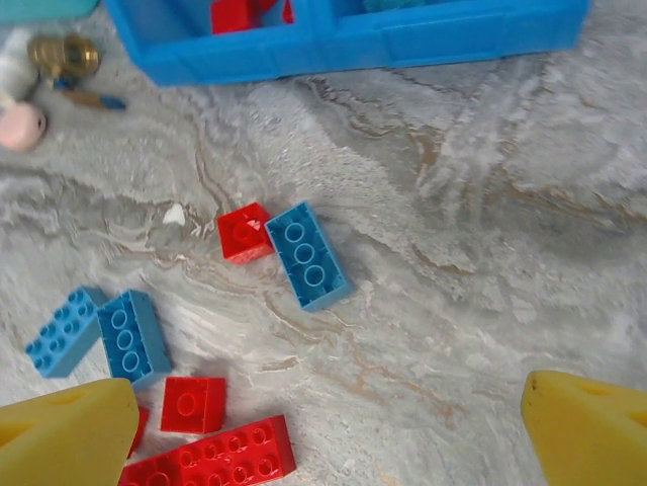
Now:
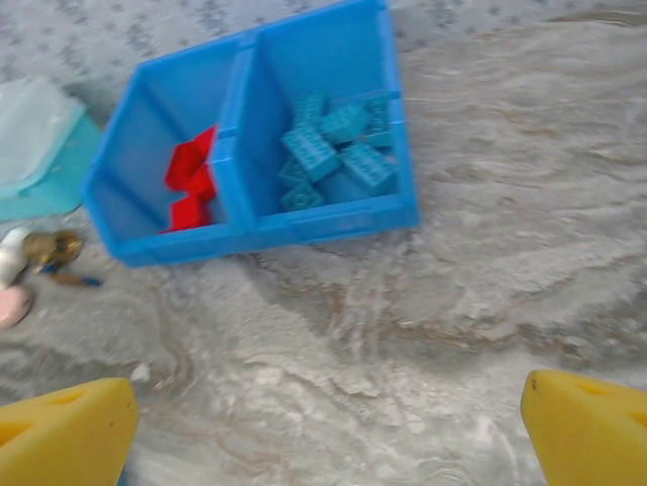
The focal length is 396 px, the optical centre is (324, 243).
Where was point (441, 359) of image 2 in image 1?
[570, 237]
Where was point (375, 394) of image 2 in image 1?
[472, 270]
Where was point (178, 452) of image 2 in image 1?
[220, 306]
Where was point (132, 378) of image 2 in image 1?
[166, 220]
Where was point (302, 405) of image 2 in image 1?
[374, 272]
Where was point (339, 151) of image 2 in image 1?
out of view
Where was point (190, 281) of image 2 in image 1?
[234, 111]
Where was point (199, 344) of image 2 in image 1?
[245, 188]
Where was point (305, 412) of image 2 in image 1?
[377, 281]
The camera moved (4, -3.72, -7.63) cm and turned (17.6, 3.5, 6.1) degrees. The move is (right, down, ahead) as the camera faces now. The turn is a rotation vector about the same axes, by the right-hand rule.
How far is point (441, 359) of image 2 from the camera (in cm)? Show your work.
In image 1: (570, 237)
Lens distortion: small
With the camera's turn undone = (570, 237) rotated by (-17.6, -3.5, -6.1) degrees = (549, 334)
Parallax in x = 549 − 441 = 108 px
Pixels from centre = 549 − 324 = 225 px
Depth = (focal length × move right − pixels from centre × move ahead) / parallax = (396 × 4 − 225 × (-7.63)) / 108 = (1584 − (-1716.75)) / 108 = 3300.75 / 108 = 30.6 cm
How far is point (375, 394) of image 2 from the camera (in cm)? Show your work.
In image 1: (472, 270)
Lens distortion: small
With the camera's turn undone = (472, 270) rotated by (-17.6, -3.5, -6.1) degrees = (462, 381)
Parallax in x = 462 − 375 = 87 px
Pixels from centre = 462 − 324 = 138 px
Depth = (focal length × move right − pixels from centre × move ahead) / parallax = (396 × 4 − 138 × (-7.63)) / 87 = (1584 − (-1052.94)) / 87 = 2636.94 / 87 = 30.3 cm
